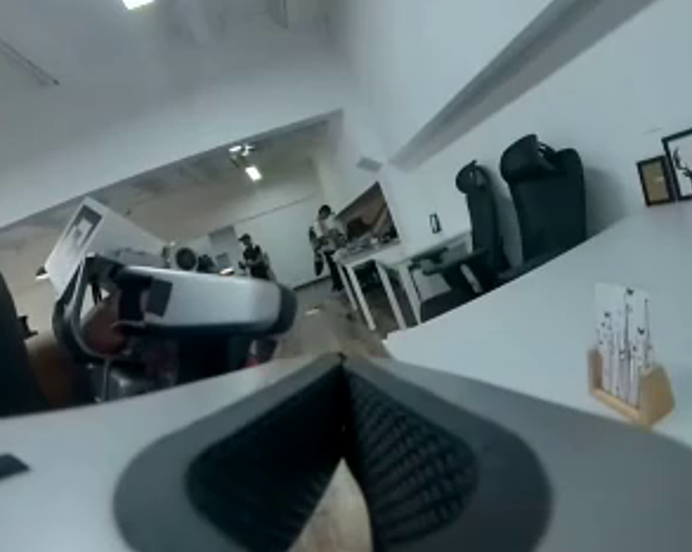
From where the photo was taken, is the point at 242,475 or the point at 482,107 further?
the point at 482,107

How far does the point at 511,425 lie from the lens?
7.7 cm

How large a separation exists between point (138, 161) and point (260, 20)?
1704mm

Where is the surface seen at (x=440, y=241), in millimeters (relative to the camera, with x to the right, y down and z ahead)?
(601, -205, 2234)

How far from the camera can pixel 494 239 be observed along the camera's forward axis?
1712 mm

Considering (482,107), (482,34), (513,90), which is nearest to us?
(482,34)

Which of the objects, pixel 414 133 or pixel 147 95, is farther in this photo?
pixel 147 95

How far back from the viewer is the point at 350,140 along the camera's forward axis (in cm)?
306.2

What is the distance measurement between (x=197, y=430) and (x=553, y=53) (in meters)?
1.475

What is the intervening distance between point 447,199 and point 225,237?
304.8cm

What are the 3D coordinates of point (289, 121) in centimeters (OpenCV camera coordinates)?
(-49.6, -129.3, 281.0)

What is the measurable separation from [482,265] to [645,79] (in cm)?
106.1

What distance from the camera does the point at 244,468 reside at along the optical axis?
0.082 meters

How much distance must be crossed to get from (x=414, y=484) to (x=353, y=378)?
0.034 meters

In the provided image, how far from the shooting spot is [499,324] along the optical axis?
2.336ft

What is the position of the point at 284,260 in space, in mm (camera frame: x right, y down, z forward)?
(-783, -183, 4569)

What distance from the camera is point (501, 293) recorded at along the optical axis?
86.5 centimetres

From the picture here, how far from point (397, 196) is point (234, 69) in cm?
184.6

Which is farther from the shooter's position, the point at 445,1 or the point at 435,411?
the point at 445,1

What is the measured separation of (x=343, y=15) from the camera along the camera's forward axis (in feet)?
7.747

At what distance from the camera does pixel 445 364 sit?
650 millimetres

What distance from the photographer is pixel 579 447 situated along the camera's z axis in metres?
0.066

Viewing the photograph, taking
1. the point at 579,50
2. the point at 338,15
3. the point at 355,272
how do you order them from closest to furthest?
the point at 579,50 < the point at 338,15 < the point at 355,272
